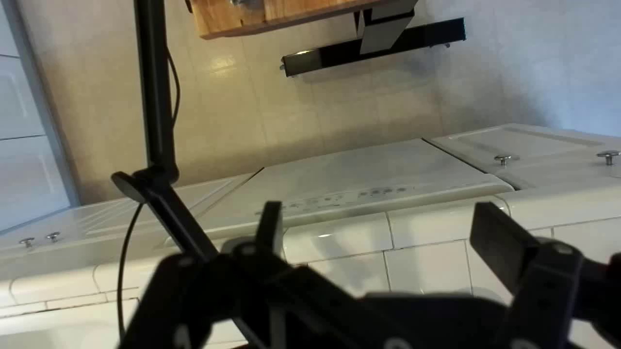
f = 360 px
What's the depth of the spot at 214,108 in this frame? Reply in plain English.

The depth is 1.53 m.

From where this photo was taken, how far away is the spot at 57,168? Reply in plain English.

1.51 m or so.

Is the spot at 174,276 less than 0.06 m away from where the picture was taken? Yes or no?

No.

